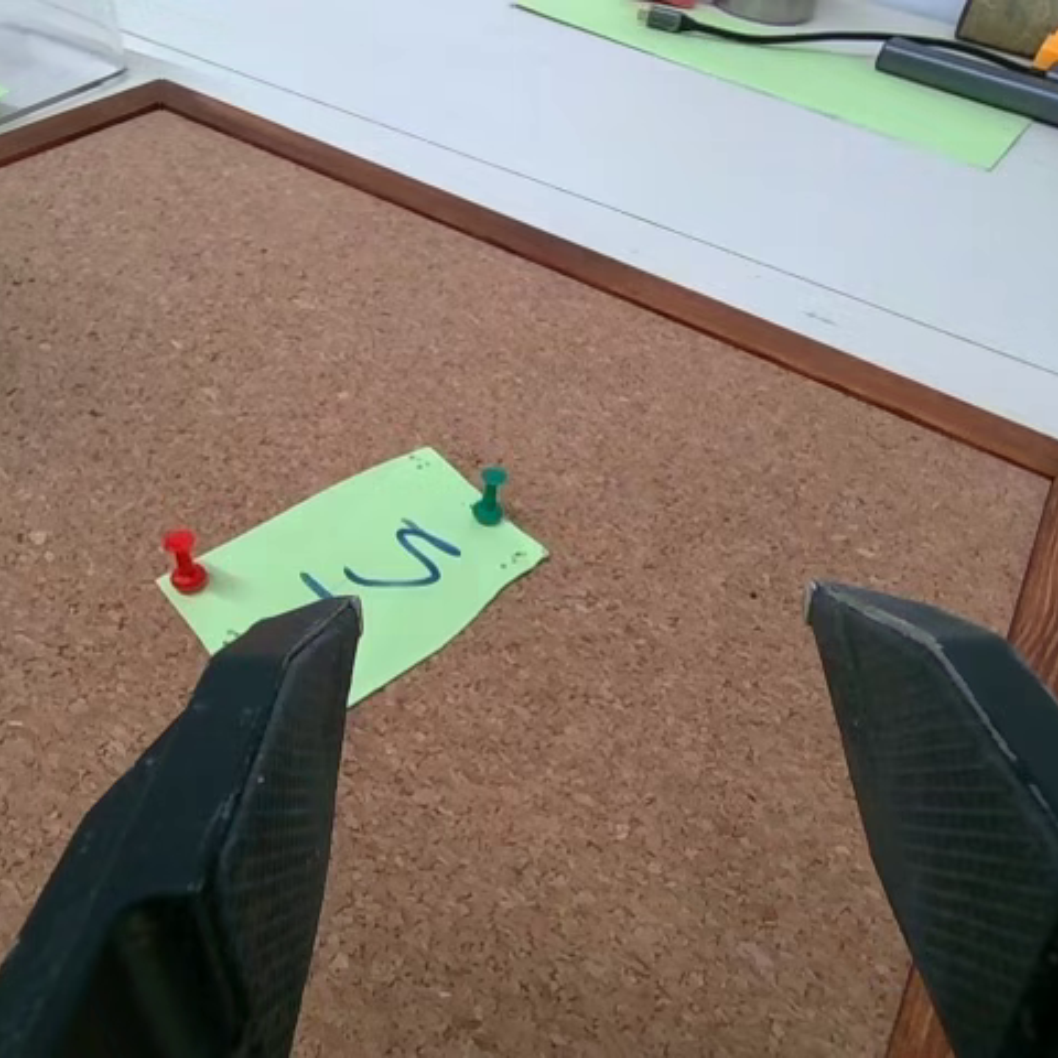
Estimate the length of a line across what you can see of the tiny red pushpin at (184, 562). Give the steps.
True size ~ 1.5 cm
Endpoints: (174, 529), (194, 592)
Size in pixels = sqrt((194 - 174)**2 + (592 - 529)**2) = 66 px
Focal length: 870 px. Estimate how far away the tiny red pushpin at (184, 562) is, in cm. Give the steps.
Depth = focal length * true size / size in pixels = 870 * 1.5 / 66 = 19.8 cm
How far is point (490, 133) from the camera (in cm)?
39.3
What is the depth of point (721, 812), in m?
0.17
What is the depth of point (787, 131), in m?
0.43
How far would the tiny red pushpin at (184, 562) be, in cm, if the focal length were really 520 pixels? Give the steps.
Depth = focal length * true size / size in pixels = 520 * 1.5 / 66 = 11.8 cm
